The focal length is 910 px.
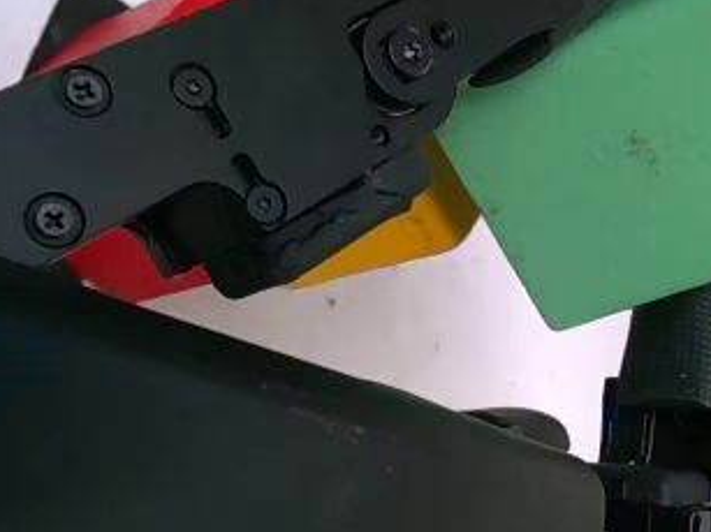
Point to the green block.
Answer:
(647, 149)

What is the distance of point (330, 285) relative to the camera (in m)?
0.290

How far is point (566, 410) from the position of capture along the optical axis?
1.318 feet

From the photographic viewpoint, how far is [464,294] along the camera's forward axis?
1.155 ft

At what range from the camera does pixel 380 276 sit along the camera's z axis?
312 millimetres

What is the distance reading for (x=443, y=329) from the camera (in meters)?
0.335

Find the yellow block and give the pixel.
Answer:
(394, 225)

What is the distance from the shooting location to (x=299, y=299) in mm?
278

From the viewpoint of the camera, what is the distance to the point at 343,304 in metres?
0.293

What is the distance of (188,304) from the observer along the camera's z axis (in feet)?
0.806
